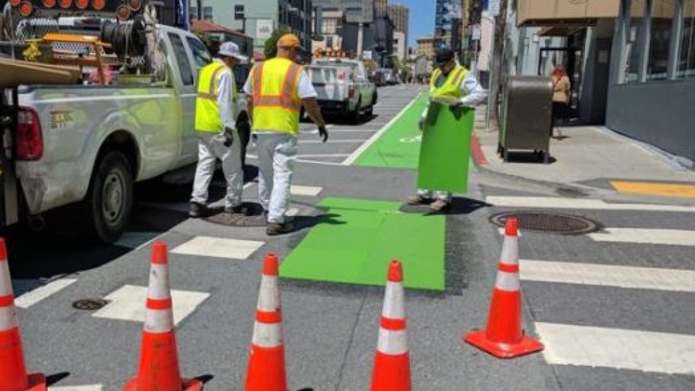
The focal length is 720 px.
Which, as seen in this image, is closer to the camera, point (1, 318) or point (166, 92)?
point (1, 318)

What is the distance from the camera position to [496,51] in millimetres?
19805

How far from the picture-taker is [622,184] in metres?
10.8

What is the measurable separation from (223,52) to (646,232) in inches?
194

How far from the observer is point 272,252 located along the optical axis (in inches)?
256

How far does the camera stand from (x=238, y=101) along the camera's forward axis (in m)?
9.36

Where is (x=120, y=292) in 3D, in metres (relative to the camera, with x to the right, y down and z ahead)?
(-1.69, 0.72, 5.25)

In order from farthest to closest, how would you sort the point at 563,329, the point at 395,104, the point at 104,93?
the point at 395,104, the point at 104,93, the point at 563,329

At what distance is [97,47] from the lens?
6.97m

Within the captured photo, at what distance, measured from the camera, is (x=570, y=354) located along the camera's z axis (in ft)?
14.2

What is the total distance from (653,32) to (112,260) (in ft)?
42.7

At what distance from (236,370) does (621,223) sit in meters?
5.56

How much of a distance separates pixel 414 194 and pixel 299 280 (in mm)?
4505

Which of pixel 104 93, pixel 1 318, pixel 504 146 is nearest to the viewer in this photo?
pixel 1 318

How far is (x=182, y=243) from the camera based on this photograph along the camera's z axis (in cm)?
678

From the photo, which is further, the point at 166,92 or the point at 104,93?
the point at 166,92

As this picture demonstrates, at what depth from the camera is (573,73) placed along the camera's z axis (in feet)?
76.9

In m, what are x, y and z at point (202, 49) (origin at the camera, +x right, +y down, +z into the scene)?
(-1.84, -1.84, 9.01)

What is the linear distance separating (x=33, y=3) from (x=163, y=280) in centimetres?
619

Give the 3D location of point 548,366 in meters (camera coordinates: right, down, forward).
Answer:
(1.16, 0.99, 4.17)

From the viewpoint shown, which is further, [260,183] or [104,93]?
[260,183]

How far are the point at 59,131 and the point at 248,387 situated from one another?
2.95 m

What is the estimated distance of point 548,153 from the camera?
12951 millimetres
